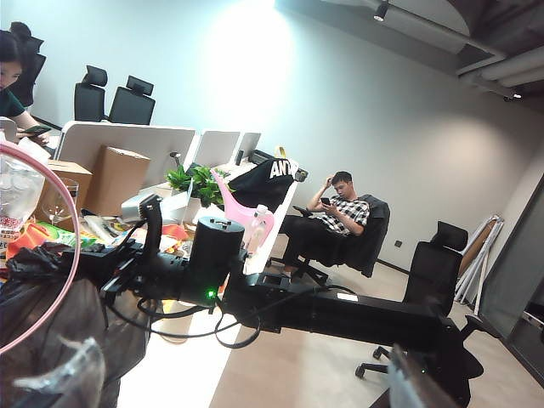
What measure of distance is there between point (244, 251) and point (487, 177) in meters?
5.285

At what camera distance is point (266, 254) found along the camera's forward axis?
173.3cm

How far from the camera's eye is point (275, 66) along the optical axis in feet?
15.942

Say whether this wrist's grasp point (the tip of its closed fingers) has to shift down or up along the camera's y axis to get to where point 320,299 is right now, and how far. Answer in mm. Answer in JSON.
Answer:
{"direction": "down", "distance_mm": 80}

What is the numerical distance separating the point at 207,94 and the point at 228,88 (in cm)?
27.2

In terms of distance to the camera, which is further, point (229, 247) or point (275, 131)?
point (275, 131)

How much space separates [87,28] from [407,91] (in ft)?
13.297

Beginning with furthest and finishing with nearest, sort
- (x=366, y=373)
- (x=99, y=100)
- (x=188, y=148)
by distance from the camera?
(x=99, y=100), (x=366, y=373), (x=188, y=148)

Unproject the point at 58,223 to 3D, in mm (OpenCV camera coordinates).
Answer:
(-594, 48, 1043)

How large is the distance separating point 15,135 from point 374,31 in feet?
15.338

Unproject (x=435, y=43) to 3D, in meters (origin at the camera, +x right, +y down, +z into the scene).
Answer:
(1.912, -1.976, 4.748)

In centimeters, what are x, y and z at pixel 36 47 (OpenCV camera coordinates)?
(-286.0, -186.6, 456.1)

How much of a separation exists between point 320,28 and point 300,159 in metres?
1.619

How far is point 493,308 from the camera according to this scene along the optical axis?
4621 millimetres

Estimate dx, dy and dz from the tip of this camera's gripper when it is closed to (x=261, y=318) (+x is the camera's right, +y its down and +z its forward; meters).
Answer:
(-0.013, 0.102, 0.383)

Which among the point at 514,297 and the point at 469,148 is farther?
the point at 469,148

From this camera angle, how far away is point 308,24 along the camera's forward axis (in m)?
4.777

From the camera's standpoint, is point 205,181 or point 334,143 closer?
point 205,181

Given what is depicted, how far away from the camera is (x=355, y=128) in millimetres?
4976

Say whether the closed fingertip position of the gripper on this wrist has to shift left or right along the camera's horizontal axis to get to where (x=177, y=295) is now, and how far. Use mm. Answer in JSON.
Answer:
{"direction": "left", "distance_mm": 121}

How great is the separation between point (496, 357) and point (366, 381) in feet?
6.616

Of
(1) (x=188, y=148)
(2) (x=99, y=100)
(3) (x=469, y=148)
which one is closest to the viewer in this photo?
(1) (x=188, y=148)

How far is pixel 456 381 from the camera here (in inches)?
17.26

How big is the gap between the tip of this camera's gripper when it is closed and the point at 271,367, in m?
2.343

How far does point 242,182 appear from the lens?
6.862 ft

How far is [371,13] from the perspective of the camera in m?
4.762

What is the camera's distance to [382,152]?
5.015 metres
